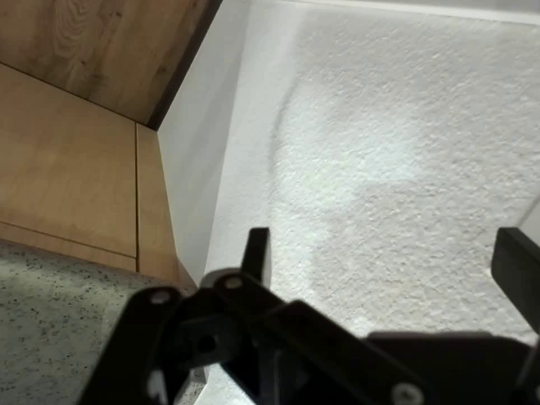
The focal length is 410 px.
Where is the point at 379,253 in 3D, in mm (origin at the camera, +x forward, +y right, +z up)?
(261, 71, -33)

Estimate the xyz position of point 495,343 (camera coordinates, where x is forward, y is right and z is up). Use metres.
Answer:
(0.091, 0.052, -0.033)

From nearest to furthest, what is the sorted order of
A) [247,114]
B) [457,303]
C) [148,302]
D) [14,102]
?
[148,302]
[457,303]
[247,114]
[14,102]

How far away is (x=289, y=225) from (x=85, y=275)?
220 millimetres

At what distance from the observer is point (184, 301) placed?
0.115m

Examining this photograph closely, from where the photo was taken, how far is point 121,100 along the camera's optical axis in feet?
4.002

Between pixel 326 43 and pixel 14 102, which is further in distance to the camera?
pixel 14 102

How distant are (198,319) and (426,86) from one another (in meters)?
0.242

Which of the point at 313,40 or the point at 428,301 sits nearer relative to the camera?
the point at 428,301

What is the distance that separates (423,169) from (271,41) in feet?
1.431

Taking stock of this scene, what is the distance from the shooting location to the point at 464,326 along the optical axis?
0.193 metres

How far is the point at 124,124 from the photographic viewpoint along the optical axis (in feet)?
3.675

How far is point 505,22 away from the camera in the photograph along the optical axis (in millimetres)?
240

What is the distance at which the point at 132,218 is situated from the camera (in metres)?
0.670

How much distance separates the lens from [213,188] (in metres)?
0.599

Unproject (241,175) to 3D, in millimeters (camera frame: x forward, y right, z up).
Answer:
(523, -35, 34)

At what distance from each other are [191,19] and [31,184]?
74.1cm

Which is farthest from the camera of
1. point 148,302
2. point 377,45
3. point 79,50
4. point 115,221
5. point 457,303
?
point 79,50

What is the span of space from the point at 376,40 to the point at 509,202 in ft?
0.728

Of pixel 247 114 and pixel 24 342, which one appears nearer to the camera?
pixel 24 342

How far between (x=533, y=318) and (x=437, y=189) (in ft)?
0.402

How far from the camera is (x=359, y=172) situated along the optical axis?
31.2 cm

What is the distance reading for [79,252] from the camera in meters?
0.522
